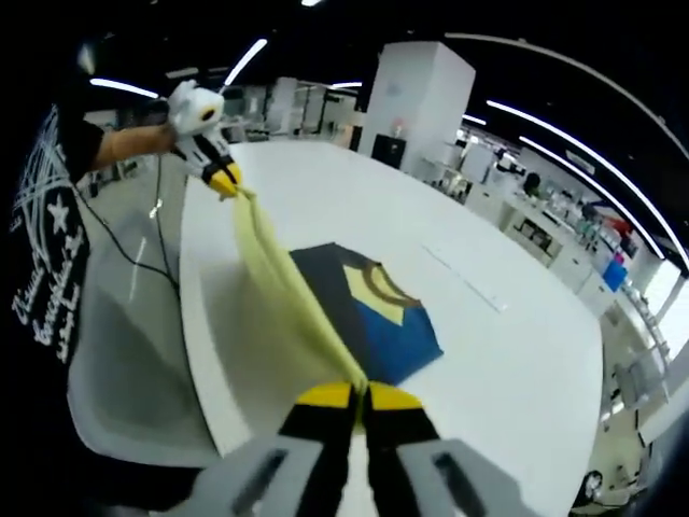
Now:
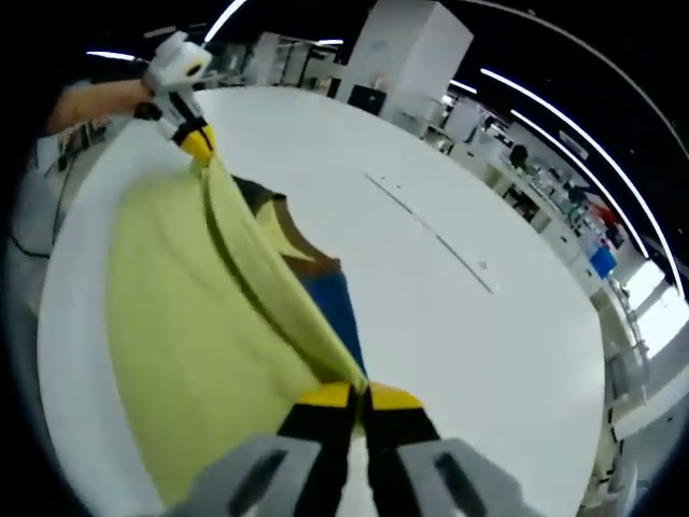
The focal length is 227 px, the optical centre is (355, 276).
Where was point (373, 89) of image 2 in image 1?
[394, 138]
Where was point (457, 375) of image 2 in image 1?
[482, 350]
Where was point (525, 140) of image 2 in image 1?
[536, 164]
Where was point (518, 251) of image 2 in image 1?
[522, 282]
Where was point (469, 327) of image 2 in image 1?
[487, 328]
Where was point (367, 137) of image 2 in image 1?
[407, 202]
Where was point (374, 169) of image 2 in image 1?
[420, 234]
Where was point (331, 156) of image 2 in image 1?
[391, 226]
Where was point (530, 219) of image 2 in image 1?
[546, 246]
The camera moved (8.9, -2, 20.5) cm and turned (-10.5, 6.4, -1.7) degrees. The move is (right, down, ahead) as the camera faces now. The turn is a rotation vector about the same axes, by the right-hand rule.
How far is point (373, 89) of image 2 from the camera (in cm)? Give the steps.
Same point in image 1: (394, 138)
Lens distortion: too large to triangulate
Depth by eye ~ 193.7 cm
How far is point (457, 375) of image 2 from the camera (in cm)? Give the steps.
Same point in image 1: (482, 350)
Lens distortion: too large to triangulate
Depth by eye ~ 17.8 cm
